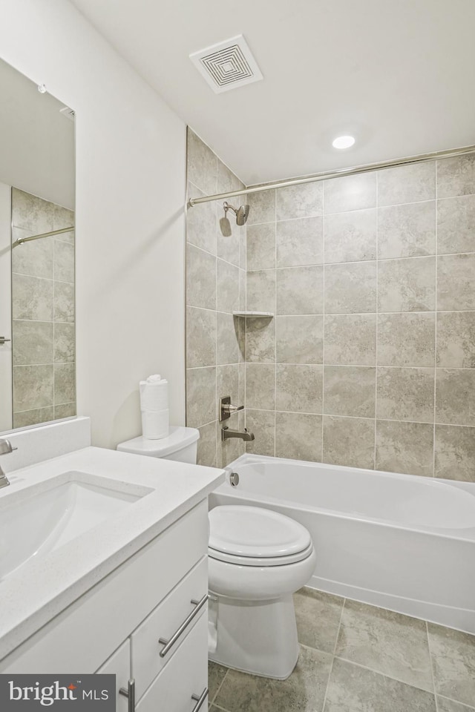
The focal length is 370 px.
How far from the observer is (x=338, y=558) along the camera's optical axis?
185 centimetres

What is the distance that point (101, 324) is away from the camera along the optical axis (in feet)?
4.69

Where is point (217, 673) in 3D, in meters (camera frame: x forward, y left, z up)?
(1.42, 0.08, -1.21)

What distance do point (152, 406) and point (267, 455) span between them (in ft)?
4.59

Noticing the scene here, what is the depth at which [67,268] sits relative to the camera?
1.26 metres

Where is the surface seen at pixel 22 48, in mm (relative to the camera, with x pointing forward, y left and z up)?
(1117, 645, 923)

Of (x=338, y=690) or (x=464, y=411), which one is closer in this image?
(x=338, y=690)

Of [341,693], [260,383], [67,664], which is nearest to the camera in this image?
[67,664]

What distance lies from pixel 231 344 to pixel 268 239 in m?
0.81

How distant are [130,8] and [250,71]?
1.70 ft

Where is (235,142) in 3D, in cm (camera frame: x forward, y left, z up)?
(217, 1, 125)

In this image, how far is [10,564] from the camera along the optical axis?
0.82 metres

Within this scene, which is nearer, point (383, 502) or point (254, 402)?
point (383, 502)

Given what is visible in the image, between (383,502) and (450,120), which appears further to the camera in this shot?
(383,502)

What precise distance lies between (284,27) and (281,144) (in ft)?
2.67

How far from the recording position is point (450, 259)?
221cm

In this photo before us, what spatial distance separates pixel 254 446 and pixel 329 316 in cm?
108

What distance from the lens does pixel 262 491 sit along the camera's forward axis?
2.51 metres

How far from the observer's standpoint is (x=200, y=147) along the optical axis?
6.98 feet

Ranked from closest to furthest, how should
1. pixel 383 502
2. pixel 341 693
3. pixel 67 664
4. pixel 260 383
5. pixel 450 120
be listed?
1. pixel 67 664
2. pixel 341 693
3. pixel 450 120
4. pixel 383 502
5. pixel 260 383

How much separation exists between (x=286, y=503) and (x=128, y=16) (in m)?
2.17

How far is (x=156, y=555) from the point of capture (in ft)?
2.49

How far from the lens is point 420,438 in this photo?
230 cm
